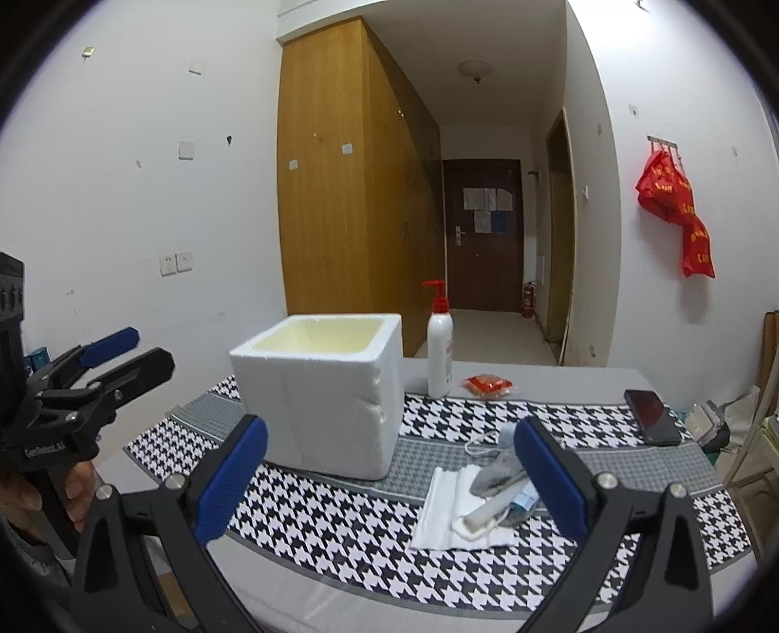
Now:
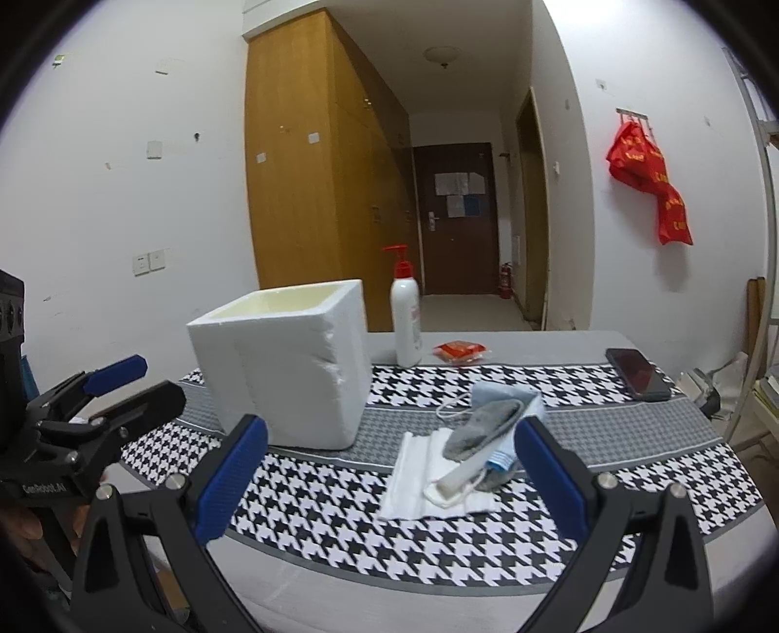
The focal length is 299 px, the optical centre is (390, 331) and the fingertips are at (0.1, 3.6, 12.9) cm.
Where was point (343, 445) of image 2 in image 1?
[378, 476]
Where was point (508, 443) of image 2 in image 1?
[532, 486]
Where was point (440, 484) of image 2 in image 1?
[467, 519]
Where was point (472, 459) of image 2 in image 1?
[498, 498]
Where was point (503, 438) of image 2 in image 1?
[526, 480]
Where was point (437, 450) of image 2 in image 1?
[465, 486]
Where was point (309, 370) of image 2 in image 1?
[353, 410]
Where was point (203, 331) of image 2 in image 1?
[247, 363]
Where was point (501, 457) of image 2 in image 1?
[524, 499]
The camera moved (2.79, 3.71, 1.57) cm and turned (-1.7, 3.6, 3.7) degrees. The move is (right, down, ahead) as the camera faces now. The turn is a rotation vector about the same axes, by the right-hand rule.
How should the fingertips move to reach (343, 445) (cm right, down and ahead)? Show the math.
Match in image 1: (378, 476)
Lens distortion: too large to triangulate
Estimated depth ≈ 31.2 cm
Right of the camera ≈ -5.1 cm
Down from the camera ≈ 12.6 cm
From the fingertips = (right, down, depth) - fingertips = (-5.1, 12.6, 31.2) - (0.1, 3.6, 12.9) = (-5.2, 9.0, 18.3) cm
Is that point where the fingertips would close? no
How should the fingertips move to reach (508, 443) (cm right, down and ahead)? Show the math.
Match in image 1: (532, 486)
Lens distortion: too large to triangulate
Estimated depth ≈ 23.9 cm
Right of the camera ≈ 10.6 cm
Down from the camera ≈ 10.0 cm
From the fingertips = (right, down, depth) - fingertips = (10.6, 10.0, 23.9) - (0.1, 3.6, 12.9) = (10.5, 6.4, 11.0) cm
Is that point where the fingertips would close? no
